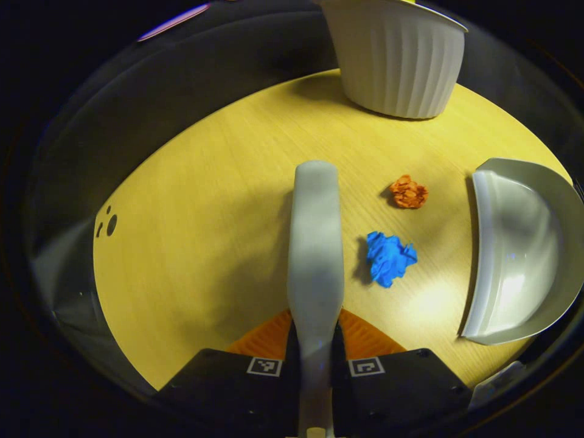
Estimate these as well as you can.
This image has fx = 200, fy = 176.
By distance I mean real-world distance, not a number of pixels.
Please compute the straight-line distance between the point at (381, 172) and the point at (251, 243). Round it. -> 17 cm
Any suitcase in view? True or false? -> false
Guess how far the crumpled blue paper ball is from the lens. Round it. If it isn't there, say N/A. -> 15 cm
